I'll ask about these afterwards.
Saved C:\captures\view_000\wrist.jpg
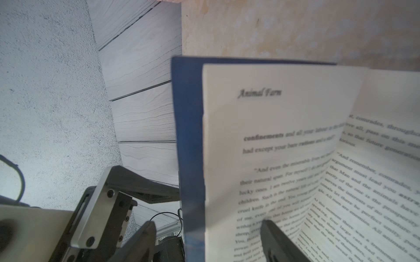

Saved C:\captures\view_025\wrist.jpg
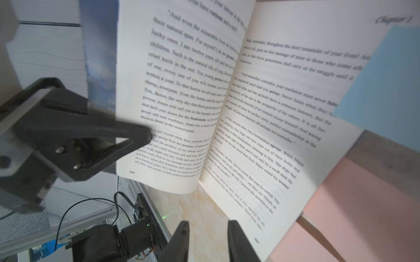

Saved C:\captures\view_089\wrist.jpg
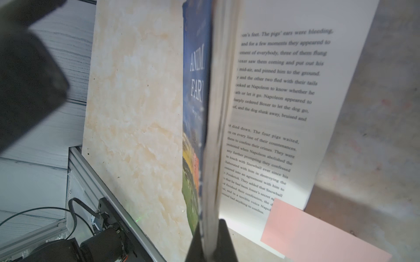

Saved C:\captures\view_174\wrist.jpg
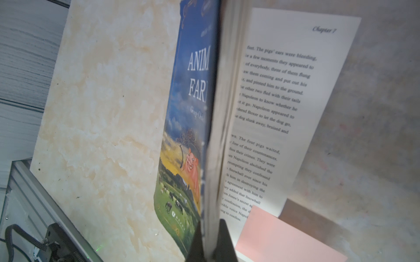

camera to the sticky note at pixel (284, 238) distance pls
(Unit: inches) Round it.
6 in
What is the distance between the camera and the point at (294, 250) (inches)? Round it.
6 in
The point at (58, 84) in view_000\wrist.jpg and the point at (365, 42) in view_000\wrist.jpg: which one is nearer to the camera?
The point at (365, 42) in view_000\wrist.jpg
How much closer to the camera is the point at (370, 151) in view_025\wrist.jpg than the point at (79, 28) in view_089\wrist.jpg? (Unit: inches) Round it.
9 in
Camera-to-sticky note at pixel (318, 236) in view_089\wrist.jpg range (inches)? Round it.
5 in
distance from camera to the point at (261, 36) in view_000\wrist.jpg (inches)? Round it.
7 in
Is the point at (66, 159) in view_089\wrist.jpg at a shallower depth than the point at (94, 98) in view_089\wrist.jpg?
No
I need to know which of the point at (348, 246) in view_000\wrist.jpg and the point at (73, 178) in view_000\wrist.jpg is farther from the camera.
The point at (73, 178) in view_000\wrist.jpg
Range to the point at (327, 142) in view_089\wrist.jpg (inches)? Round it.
5 in
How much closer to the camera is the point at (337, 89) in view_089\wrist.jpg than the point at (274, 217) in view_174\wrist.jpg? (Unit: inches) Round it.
1 in
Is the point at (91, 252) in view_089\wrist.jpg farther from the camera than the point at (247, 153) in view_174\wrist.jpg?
Yes
